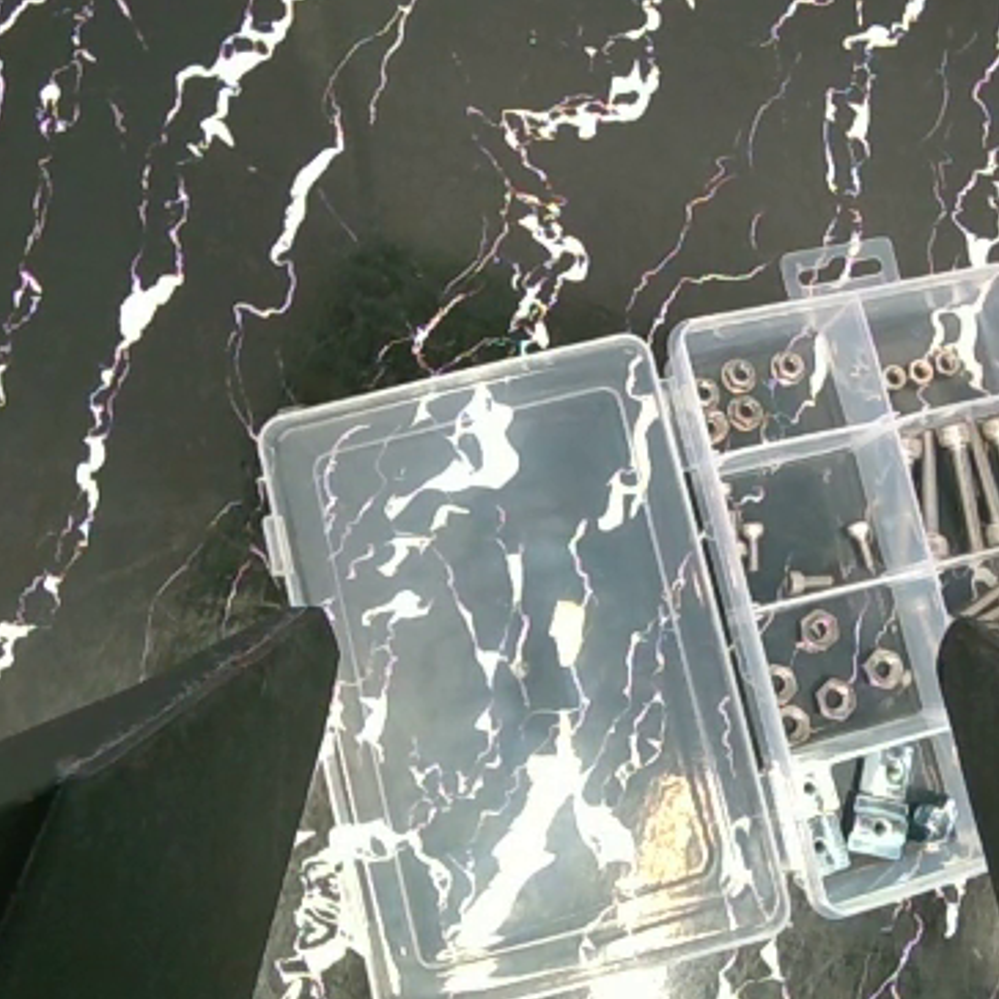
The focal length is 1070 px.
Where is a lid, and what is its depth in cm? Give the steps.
Location: (542, 767)
Edges: (449, 377), (589, 978)
Apparent span = √((589 - 449)² + (978 - 377)²) = 617 px
Physical span ≈ 21.0 cm
Distance from the camera = focal length × physical span / apparent span = 1070 × 21.0 / 617 = 36.4 cm
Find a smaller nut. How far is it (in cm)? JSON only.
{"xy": [832, 692], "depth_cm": 38.1}
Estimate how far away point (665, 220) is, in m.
0.403
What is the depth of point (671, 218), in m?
0.403
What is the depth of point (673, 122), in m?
0.410
